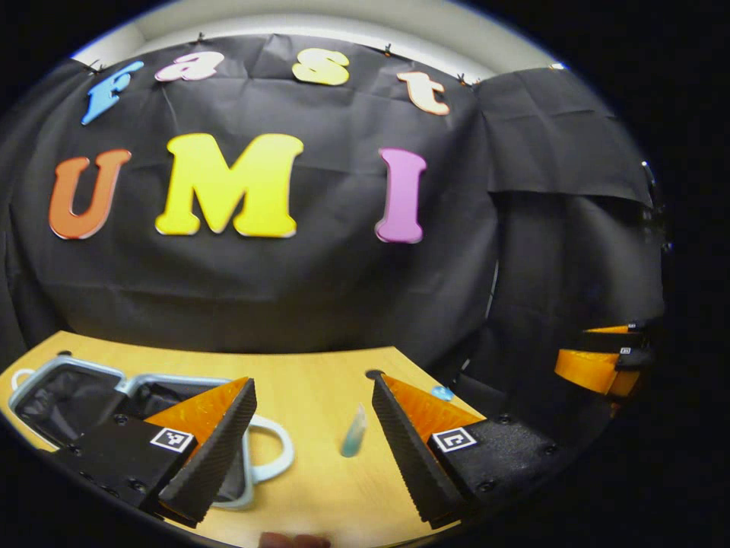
pixel (442,332) camera distance: 0.74 m
pixel (343,147) camera distance: 0.55 m
pixel (486,288) camera distance: 0.74 m
pixel (158,275) camera distance: 0.41 m
pixel (191,409) camera distance: 0.07 m
pixel (305,202) camera distance: 0.54 m
range pixel (486,288) to pixel (191,409): 0.82 m
pixel (433,329) camera range: 0.73 m
